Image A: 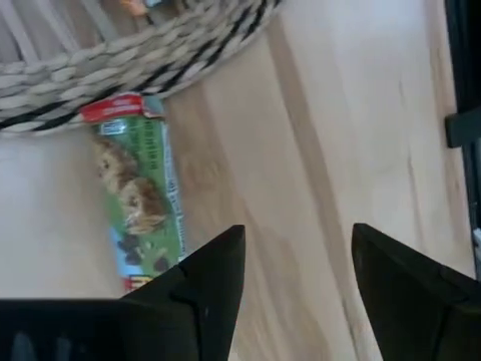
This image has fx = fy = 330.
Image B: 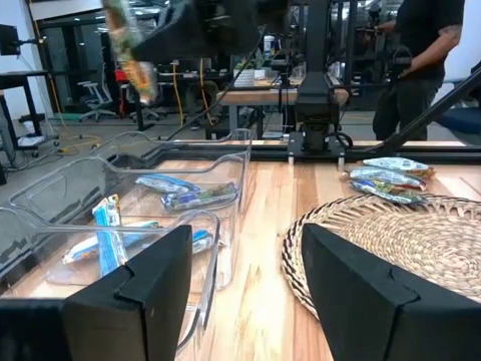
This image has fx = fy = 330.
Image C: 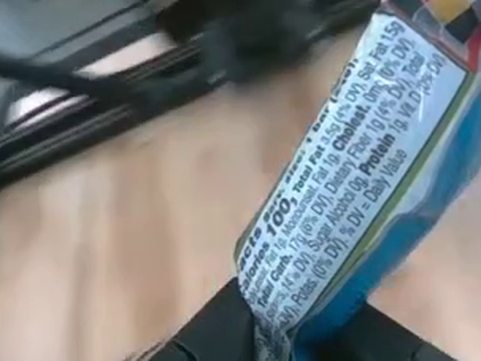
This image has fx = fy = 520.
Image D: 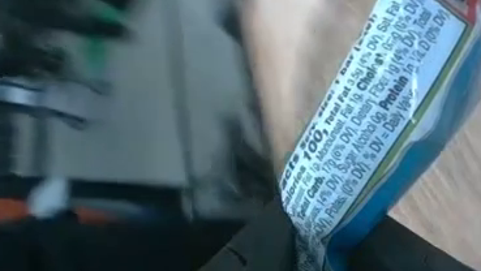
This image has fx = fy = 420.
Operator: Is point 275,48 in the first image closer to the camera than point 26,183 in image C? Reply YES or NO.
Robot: YES
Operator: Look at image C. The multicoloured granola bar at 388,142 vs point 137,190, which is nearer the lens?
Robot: multicoloured granola bar at 388,142
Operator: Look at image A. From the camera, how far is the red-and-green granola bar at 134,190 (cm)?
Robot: 15.2
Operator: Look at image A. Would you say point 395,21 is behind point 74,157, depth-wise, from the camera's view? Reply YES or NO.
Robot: YES
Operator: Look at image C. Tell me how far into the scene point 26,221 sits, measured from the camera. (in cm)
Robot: 56.5
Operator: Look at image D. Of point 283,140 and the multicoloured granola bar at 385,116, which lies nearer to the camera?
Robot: multicoloured granola bar at 385,116
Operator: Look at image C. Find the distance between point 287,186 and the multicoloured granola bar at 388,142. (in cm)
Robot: 1.7
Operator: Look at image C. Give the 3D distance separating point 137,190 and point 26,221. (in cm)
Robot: 14.6
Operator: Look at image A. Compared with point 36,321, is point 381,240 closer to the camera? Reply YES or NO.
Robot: NO
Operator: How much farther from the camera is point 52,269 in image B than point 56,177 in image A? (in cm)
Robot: 22.6
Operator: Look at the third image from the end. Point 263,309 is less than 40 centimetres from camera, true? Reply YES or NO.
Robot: YES
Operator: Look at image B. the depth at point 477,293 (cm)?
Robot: 33.6
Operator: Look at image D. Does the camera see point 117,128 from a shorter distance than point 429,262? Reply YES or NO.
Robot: NO
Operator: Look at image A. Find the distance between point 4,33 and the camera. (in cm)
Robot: 14.1
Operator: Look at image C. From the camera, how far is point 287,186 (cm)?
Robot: 8.6
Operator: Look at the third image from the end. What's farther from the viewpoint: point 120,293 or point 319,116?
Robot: point 319,116
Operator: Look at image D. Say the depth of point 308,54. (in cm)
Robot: 36.6
